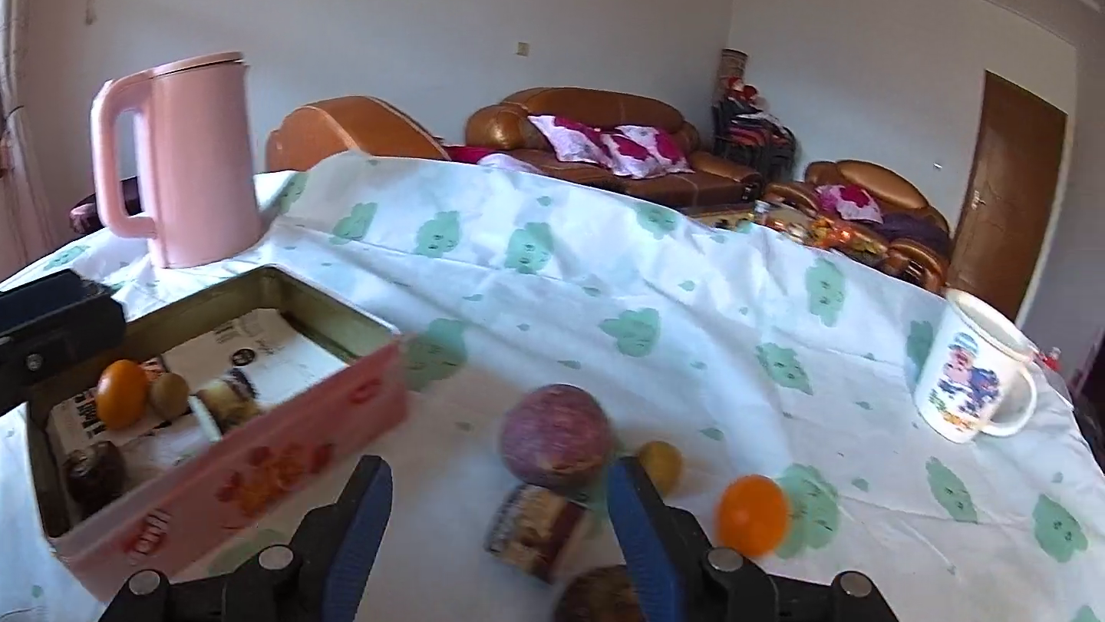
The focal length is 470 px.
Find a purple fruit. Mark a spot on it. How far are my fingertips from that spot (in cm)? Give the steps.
Where the fingertips would meet: at (500, 474), depth ~ 12.9 cm
Purple fruit: at (557, 440), depth ~ 18.7 cm
Ahead = object depth - fingertip depth = 18.7 - 12.9 = 5.8 cm
Right of the fingertips ~ 2.3 cm
Down from the fingertips ~ 0.2 cm
Distance = sqrt(ahead**2 + right**2 + down**2) = sqrt(5.8**2 + 2.3**2 + 0.2**2) = 6.2 cm
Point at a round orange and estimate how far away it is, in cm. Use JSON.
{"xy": [753, 510], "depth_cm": 17.0}
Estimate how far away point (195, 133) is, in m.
0.350
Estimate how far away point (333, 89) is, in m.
2.076
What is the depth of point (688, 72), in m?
3.384
